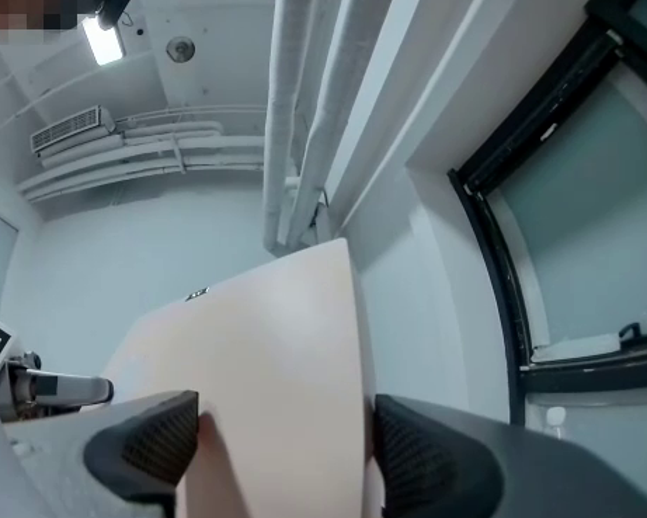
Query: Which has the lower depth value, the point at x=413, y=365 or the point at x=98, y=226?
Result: The point at x=413, y=365.
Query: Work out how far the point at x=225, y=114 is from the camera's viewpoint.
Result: ~1.73 metres.
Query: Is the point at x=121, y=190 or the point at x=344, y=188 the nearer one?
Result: The point at x=344, y=188.
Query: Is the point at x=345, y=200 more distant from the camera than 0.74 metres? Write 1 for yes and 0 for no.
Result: 1
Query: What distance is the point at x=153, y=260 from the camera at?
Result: ~1.48 metres.
